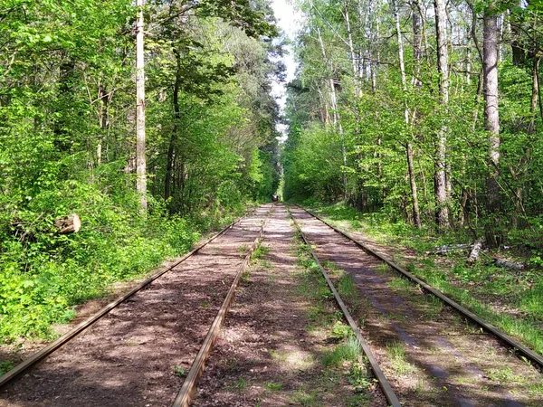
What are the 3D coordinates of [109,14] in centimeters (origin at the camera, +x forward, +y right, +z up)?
(923, -347, 403)

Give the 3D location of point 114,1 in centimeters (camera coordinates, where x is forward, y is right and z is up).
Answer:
(917, -333, 429)

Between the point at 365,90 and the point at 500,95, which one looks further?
the point at 365,90

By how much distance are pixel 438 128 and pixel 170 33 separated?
10352mm

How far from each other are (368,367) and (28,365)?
3.70 m

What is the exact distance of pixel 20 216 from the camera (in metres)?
7.28

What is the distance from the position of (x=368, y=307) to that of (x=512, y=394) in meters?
3.15

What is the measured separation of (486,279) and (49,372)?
8226mm

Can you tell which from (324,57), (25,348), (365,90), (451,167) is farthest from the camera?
(324,57)

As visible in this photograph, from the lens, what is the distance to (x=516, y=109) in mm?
10008

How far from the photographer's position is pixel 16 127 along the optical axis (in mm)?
7527

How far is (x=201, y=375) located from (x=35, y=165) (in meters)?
5.54

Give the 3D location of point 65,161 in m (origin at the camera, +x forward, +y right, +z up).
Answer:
(8.36, -3.98, 0.81)

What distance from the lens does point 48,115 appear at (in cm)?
889

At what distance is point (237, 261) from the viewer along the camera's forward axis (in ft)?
37.6

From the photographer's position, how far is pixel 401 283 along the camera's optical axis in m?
8.83

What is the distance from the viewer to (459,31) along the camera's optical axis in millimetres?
31188

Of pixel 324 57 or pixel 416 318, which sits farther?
pixel 324 57

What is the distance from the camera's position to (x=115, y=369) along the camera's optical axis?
15.8 feet

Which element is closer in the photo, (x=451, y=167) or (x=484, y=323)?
(x=484, y=323)

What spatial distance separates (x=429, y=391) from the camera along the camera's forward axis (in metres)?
4.32

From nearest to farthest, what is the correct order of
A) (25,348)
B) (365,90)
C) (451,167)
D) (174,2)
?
(25,348) < (451,167) < (174,2) < (365,90)

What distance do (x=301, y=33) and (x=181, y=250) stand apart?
2626 cm
